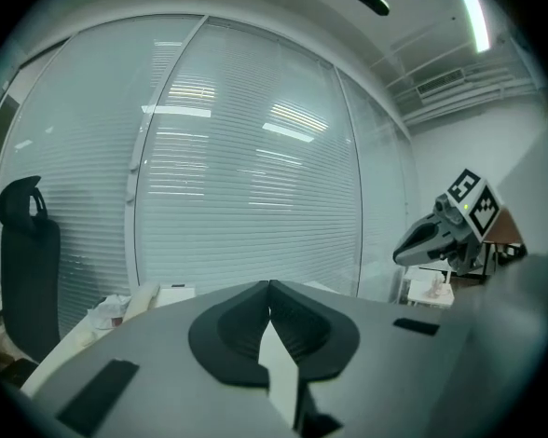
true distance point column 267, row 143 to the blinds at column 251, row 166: 0.135 m
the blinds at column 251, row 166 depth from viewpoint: 0.501 m
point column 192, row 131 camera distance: 0.401 m
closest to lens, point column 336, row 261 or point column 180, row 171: Point column 180, row 171
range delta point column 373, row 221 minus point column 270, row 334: 0.621 m
